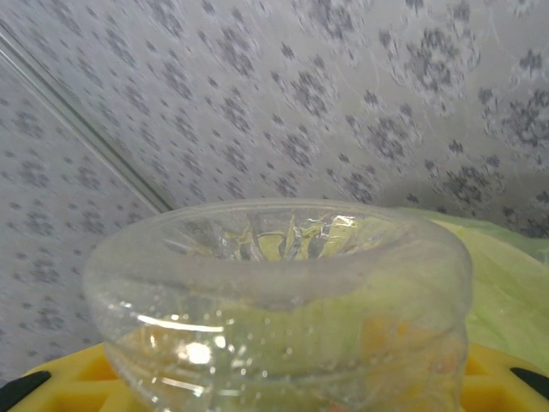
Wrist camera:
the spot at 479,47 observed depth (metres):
0.227
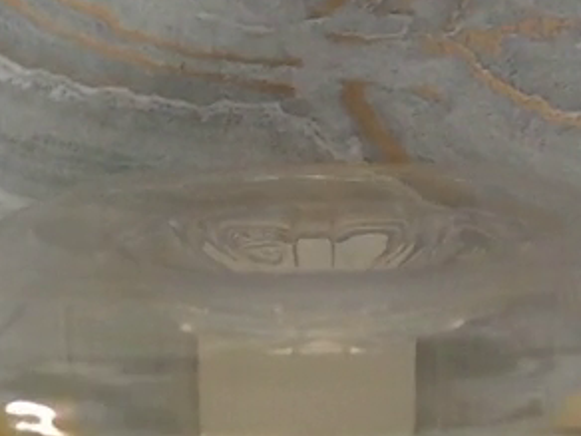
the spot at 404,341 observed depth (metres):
0.100
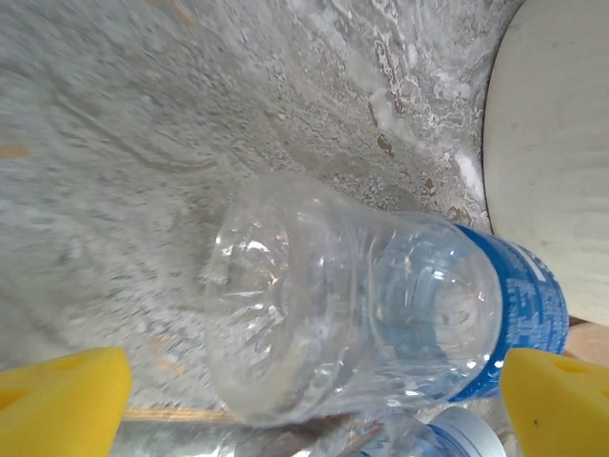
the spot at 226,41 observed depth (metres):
0.124
